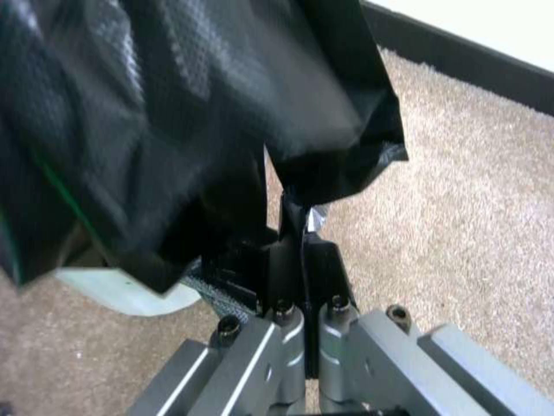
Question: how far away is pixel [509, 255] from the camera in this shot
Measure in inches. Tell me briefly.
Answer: Close to 14.9 in.

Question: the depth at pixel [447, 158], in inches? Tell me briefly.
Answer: Depth: 16.8 in.

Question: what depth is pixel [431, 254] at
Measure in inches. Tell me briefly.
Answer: Roughly 14.3 in from the viewpoint.

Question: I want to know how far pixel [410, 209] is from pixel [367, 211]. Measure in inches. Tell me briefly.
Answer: Roughly 2.5 in in a straight line.

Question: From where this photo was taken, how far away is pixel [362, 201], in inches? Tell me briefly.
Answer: Close to 15.0 in.

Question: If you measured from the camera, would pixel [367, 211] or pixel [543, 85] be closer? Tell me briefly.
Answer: The closer one is pixel [367, 211].

